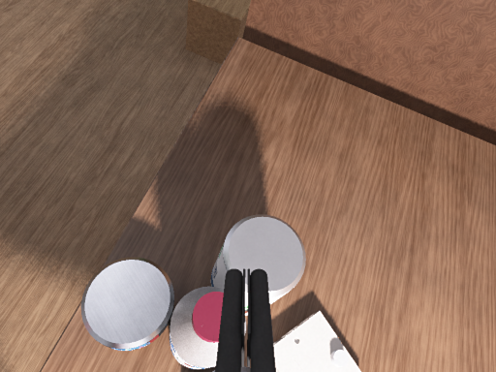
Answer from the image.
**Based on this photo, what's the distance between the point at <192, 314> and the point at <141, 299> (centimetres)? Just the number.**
12.8

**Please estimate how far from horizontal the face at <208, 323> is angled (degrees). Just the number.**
0

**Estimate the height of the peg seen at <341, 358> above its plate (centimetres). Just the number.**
0.8

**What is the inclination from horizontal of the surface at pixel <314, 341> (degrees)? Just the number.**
0

